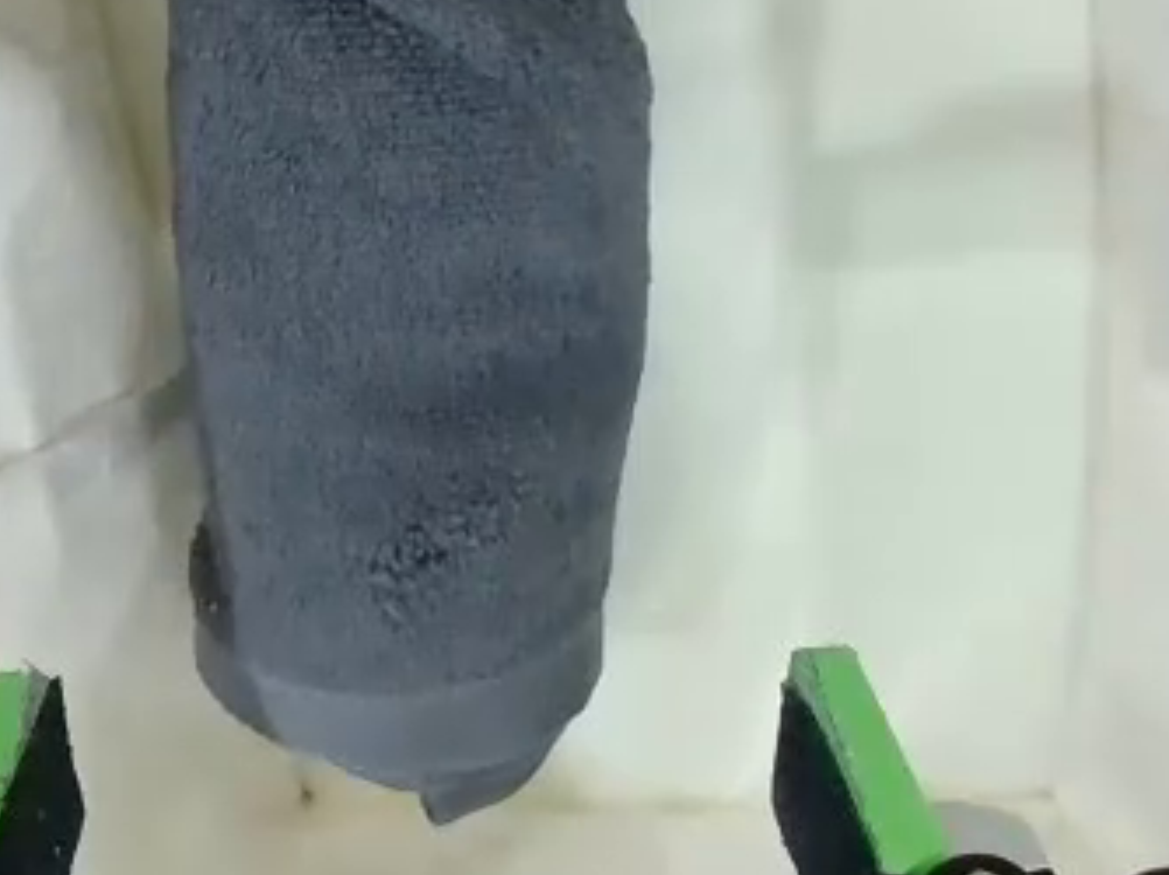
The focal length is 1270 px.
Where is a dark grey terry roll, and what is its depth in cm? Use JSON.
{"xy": [404, 180], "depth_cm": 18.0}
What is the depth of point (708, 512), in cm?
26.9
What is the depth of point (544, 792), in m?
0.306
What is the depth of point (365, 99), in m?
0.176
